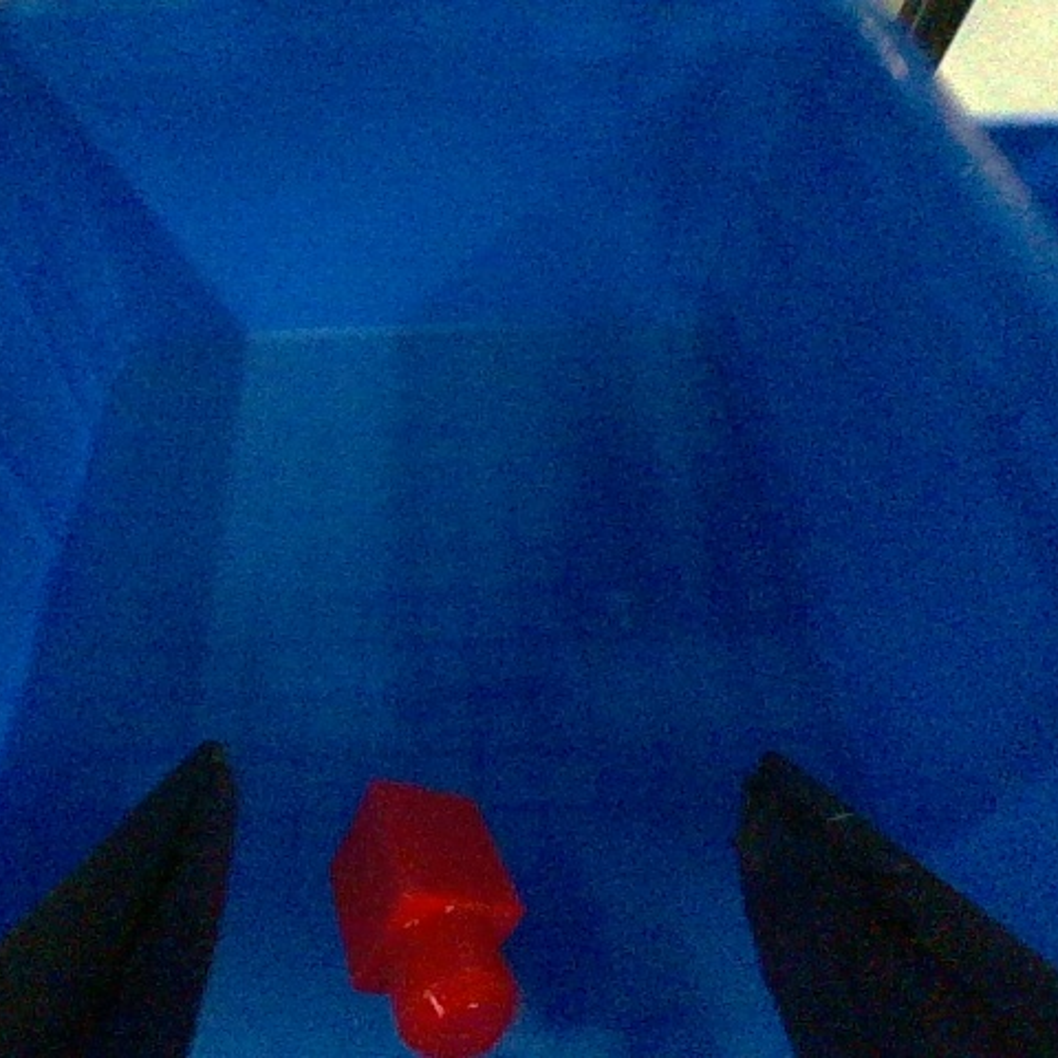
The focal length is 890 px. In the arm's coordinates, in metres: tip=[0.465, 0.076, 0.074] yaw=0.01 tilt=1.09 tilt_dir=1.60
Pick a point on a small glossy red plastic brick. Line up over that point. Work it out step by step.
Small glossy red plastic brick: pixel (426, 913)
Where the gripper would land: (467, 938)
Gap right in the picture ≈ -0.009 m
Gap up in the picture ≈ 0.005 m
Picture right, in the arm's axes = (cos(yaw), sin(yaw)) = (cos(0.01), sin(0.01)) = (1.000, 0.010)
Picture up, in the arm's axes = (-sin(yaw), cos(yaw)) = (-0.010, 1.000)
Move = gap right × picture right + gap up × picture up = -0.009 × (1.000, 0.010) + 0.005 × (-0.010, 1.000) = (-0.009, 0.005) m
New position = tip + move = (0.465, 0.076) + (-0.009, 0.005) = (0.456, 0.081) m
Distance to move = √((-0.009)² + 0.005²) = 0.010 m
Lined up before the move (within 0.02 m)? 0.010 < 0.02, so yes
